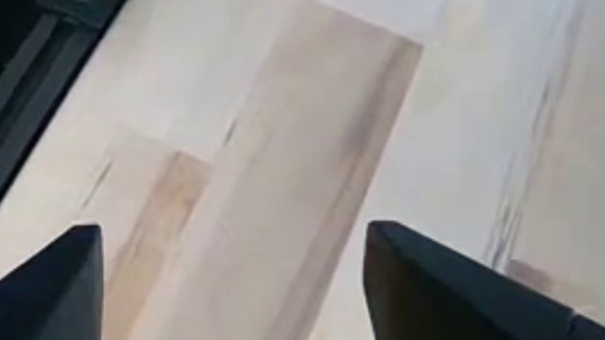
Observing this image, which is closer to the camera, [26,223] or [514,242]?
[26,223]

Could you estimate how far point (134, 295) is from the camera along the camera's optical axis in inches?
7.95

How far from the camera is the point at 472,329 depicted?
3.15 inches

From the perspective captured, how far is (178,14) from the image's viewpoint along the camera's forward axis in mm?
237

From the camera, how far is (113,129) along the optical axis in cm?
21.8

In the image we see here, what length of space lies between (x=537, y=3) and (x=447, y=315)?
200mm

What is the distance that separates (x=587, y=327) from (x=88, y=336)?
5.5 centimetres

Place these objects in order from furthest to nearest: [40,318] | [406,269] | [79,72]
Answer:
[79,72] > [406,269] > [40,318]

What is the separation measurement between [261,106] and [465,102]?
0.064 meters

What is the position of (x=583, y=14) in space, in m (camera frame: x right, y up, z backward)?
(0.091, 0.052, -0.263)

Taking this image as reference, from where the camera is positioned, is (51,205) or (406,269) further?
(51,205)

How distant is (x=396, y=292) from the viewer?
0.319ft

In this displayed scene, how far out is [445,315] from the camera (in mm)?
86

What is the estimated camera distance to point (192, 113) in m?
0.225

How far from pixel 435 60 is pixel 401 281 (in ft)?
0.530

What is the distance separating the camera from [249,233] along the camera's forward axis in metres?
0.214

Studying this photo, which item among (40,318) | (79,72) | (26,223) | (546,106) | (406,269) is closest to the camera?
(40,318)

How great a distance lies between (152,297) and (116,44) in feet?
0.266

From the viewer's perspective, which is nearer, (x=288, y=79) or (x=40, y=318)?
(x=40, y=318)

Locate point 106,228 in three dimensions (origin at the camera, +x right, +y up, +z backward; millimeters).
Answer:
(-56, -17, -207)

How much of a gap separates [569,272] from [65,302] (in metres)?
0.180

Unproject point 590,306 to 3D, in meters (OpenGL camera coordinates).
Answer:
(0.078, -0.037, -0.225)

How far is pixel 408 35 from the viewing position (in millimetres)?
248
